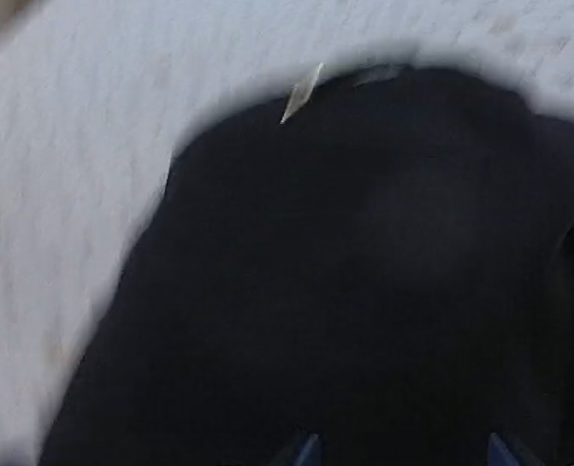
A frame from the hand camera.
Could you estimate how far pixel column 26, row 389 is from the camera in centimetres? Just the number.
45.3
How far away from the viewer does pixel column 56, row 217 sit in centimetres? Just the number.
60.3
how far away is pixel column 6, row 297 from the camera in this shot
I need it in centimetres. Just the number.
54.9
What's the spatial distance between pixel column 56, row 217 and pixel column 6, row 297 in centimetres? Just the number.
9.5
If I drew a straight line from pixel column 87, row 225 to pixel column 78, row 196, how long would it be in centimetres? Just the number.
5.7
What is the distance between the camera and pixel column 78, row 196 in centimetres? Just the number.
61.0
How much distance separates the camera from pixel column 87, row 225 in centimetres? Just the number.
56.8
